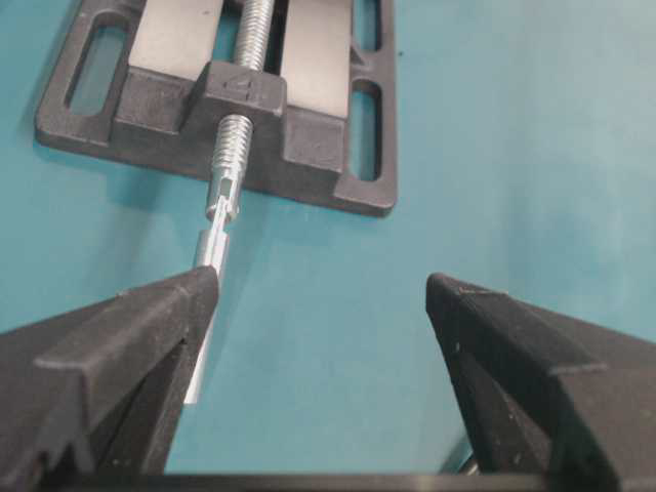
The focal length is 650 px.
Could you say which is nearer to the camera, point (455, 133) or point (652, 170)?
point (455, 133)

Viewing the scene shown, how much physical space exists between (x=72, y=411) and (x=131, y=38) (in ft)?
0.82

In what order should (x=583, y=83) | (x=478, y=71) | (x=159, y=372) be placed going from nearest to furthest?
(x=159, y=372) → (x=478, y=71) → (x=583, y=83)

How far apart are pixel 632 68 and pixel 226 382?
1.183 ft

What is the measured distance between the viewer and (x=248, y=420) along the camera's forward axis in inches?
9.42

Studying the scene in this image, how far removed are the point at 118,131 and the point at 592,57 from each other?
1.061 feet

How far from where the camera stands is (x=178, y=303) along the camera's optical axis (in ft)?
0.43

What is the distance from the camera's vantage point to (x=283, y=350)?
0.26 m

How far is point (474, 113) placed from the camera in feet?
1.20

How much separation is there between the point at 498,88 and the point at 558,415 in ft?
1.05

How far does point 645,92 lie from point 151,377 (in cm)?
40.8

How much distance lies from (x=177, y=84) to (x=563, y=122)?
23.4 centimetres

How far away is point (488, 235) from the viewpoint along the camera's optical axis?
0.32 m

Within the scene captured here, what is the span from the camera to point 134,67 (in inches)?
10.70

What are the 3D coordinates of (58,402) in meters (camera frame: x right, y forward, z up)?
(-0.035, 0.088, -0.022)

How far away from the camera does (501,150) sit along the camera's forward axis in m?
0.36

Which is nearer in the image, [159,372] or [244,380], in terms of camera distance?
[159,372]

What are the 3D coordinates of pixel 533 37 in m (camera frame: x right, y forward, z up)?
(0.141, 0.422, 0.133)

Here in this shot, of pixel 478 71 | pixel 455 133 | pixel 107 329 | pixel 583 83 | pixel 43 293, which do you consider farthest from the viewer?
pixel 583 83

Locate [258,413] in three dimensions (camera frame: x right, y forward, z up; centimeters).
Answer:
(-2.1, 24.2, -6.4)

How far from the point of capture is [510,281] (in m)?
0.31

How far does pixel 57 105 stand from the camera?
0.27m

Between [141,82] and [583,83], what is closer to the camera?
[141,82]
